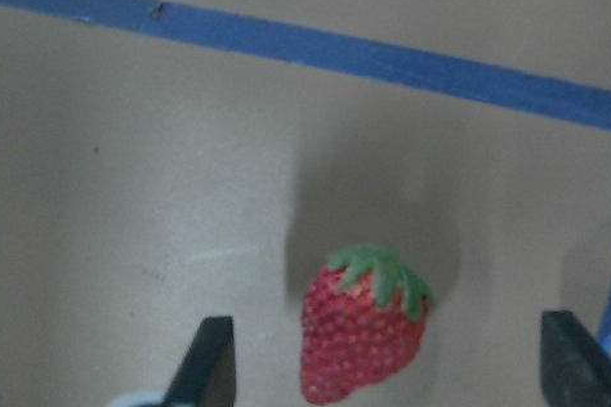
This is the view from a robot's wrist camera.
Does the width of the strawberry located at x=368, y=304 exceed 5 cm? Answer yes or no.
no
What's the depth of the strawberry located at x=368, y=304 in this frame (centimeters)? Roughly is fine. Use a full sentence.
The distance between the lens and the strawberry located at x=368, y=304 is 14 cm.
